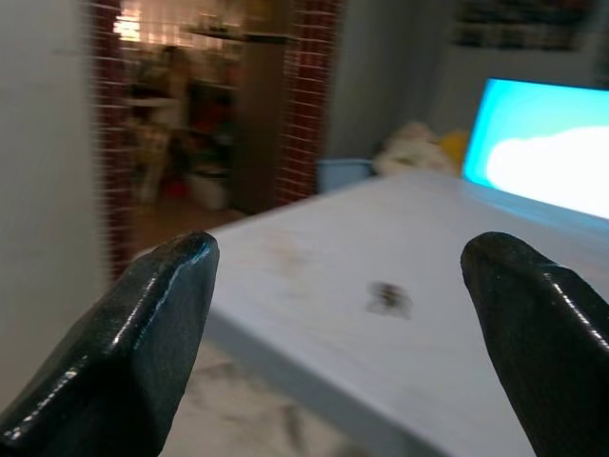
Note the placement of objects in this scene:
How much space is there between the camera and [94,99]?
86.5 centimetres

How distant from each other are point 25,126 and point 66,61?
16.2 cm

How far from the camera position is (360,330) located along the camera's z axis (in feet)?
1.047

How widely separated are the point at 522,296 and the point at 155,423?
7.2cm

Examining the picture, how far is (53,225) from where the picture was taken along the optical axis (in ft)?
2.853

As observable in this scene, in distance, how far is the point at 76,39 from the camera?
825 millimetres

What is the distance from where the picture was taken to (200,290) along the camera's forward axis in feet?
0.285

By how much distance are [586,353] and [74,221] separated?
1.025 meters

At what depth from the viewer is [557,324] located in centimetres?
6.6

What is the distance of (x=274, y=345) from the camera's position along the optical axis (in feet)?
0.962

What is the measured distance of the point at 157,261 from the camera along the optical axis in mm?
75

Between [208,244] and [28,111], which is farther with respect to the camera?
[28,111]

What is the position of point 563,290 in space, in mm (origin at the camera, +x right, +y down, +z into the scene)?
(46, 12, 68)

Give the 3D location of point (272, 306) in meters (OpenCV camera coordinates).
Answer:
(-0.028, 0.071, 0.339)

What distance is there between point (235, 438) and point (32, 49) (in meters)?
0.998

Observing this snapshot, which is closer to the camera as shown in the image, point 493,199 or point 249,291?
point 249,291

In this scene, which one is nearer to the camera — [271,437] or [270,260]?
[270,260]
